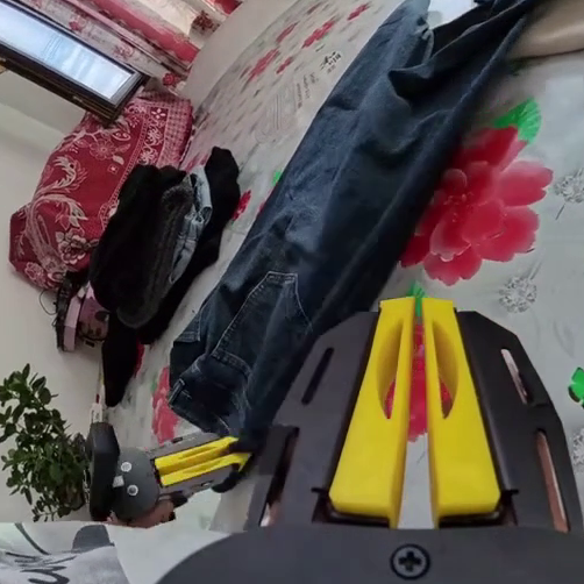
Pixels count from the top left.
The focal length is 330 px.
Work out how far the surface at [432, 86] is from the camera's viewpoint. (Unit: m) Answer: Around 0.550 m.
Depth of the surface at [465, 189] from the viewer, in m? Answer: The surface at [465, 189] sits about 0.459 m away.
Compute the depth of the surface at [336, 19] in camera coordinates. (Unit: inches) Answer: Roughly 52.7 in from the viewpoint.
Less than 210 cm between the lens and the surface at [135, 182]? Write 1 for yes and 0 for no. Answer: 1
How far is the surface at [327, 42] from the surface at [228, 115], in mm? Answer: 803 mm or so.
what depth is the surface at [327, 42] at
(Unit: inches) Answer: Somewhere near 49.5 in.
